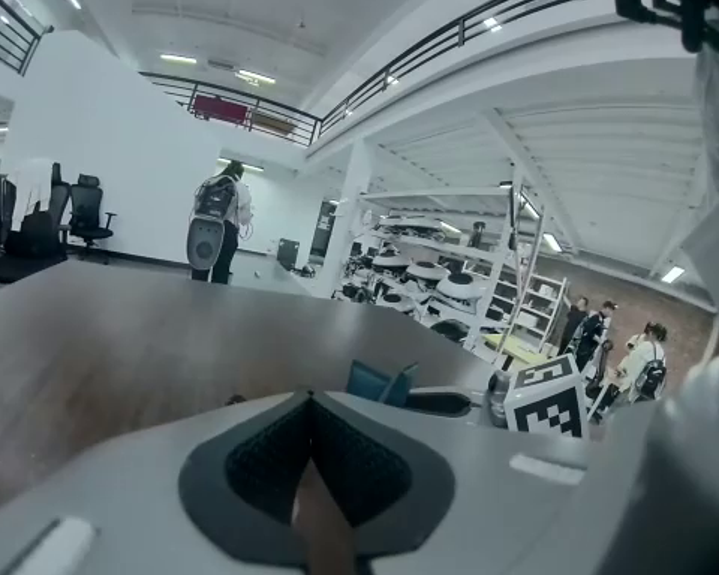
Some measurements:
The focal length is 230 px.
(1) Distance of the spot at pixel 193,187 from the lens?
A: 0.59 m
B: 1.23 m
C: 2.57 m
Solution: C
(2) Distance of the spot at pixel 408,169 from the lens?
A: 3.71 m
B: 6.26 m
C: 2.20 m
D: 1.30 m
Solution: A
(3) Distance of the spot at pixel 300,351 from the lens?
A: 0.23 m
B: 0.40 m
Solution: B
(4) Distance of the spot at pixel 334,166 from the lens?
A: 2.42 m
B: 1.34 m
C: 4.37 m
Solution: C
(5) Distance of the spot at pixel 156,132 from the lens?
A: 1.00 m
B: 1.96 m
C: 3.86 m
D: 0.51 m
Solution: B
(6) Distance of the spot at pixel 442,134 from the lens?
A: 2.54 m
B: 1.39 m
C: 0.41 m
D: 0.75 m
Solution: A
